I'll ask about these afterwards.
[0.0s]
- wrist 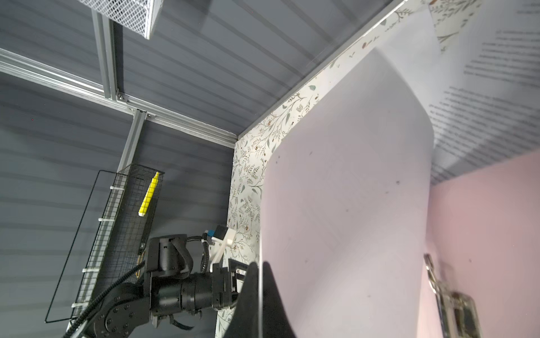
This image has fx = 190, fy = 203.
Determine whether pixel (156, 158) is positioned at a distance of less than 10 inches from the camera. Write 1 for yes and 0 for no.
0
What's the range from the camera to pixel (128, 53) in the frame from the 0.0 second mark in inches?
19.7 inches.
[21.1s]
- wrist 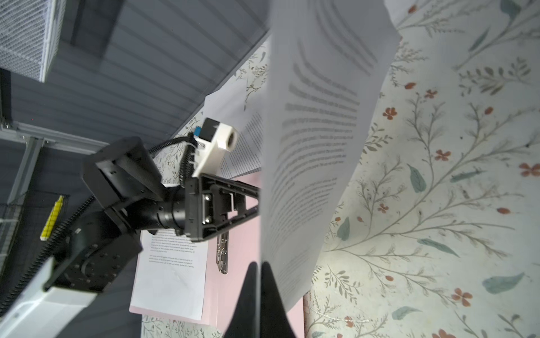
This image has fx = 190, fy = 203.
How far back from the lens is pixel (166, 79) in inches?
23.3 inches.
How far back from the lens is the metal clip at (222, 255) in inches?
17.6 inches.
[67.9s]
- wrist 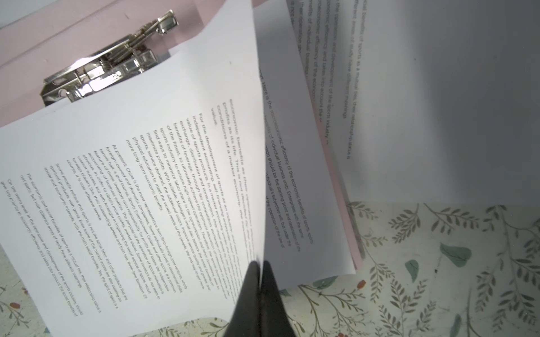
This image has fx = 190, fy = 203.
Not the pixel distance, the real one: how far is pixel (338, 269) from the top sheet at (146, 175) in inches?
7.4 inches.
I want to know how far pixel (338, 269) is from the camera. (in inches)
6.9 inches.
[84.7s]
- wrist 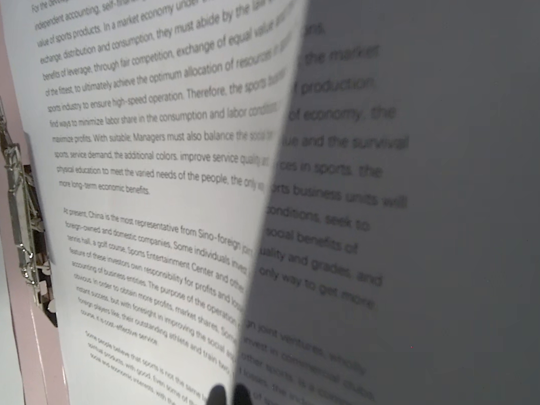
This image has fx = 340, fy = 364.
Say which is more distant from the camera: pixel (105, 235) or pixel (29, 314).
Pixel (29, 314).
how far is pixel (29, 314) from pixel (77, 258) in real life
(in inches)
3.3 inches.
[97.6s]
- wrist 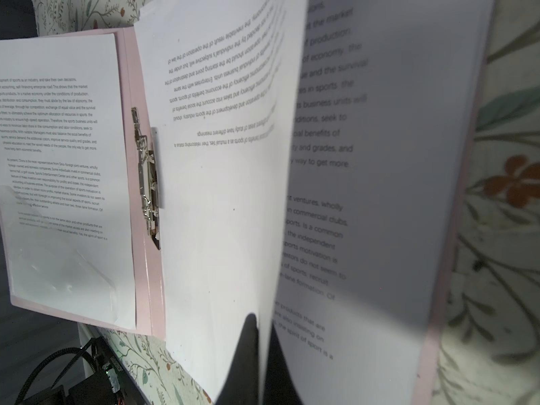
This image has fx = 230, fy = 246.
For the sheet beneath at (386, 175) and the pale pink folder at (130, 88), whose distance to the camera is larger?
The pale pink folder.
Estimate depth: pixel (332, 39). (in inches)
3.9 inches.
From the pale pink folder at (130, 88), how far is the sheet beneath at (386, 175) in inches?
9.2 inches.
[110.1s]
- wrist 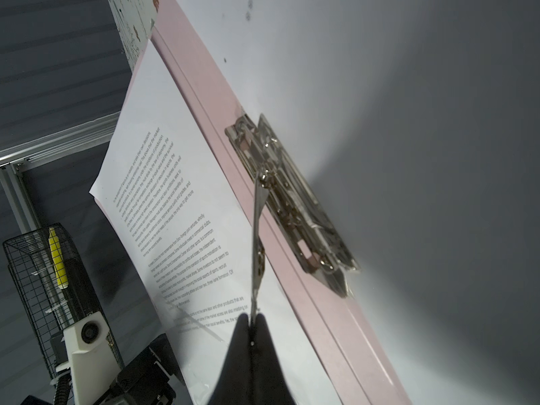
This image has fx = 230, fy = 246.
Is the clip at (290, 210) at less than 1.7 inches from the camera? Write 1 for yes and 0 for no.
0
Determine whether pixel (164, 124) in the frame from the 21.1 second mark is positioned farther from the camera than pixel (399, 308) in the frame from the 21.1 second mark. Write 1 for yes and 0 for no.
1
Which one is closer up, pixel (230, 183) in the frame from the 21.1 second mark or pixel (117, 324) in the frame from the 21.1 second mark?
Pixel (230, 183) in the frame from the 21.1 second mark.
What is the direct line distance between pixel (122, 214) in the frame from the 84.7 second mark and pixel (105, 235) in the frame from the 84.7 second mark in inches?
0.7 inches.
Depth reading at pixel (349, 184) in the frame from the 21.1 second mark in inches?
11.3 inches.
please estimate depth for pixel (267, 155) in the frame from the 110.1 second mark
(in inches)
3.9 inches.
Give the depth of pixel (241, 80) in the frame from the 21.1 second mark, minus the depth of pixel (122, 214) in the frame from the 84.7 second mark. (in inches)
15.2 inches.
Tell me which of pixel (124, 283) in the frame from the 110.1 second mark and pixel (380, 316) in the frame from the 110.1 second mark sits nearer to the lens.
Pixel (380, 316) in the frame from the 110.1 second mark.
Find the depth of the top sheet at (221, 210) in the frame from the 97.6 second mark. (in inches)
6.2 inches.
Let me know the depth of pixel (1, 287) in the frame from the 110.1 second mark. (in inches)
18.9 inches.
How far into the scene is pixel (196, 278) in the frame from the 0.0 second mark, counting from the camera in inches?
13.9 inches.
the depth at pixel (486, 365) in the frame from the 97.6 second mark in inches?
3.5 inches.
